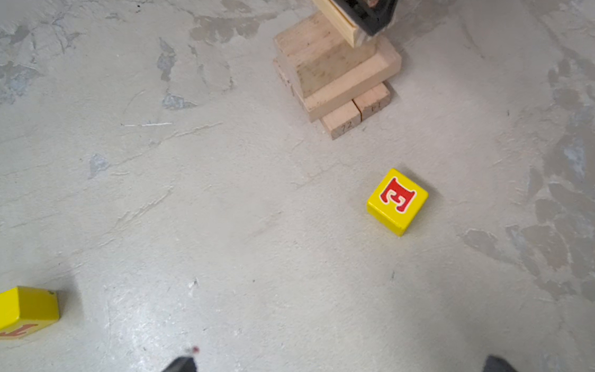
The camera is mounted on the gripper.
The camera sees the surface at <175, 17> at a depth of 0.322 meters.
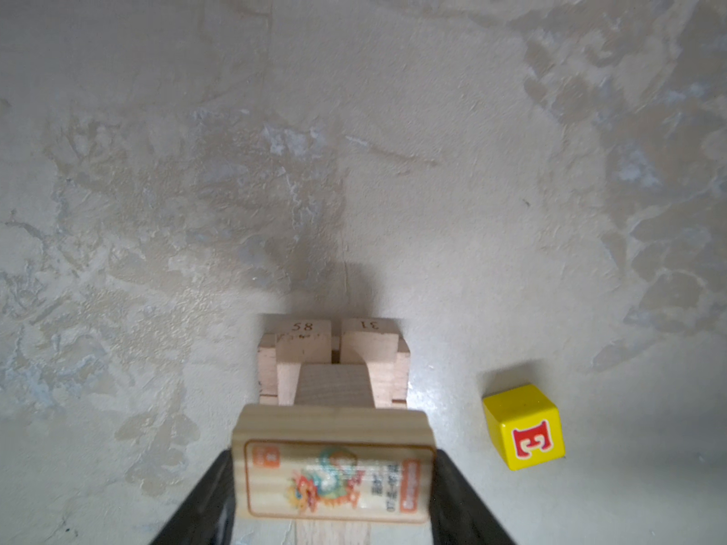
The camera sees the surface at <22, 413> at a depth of 0.157 meters.
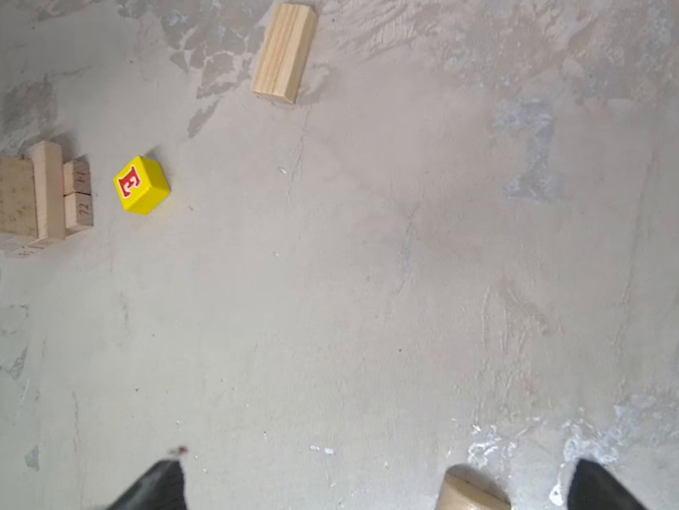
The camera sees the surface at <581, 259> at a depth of 0.233 meters.
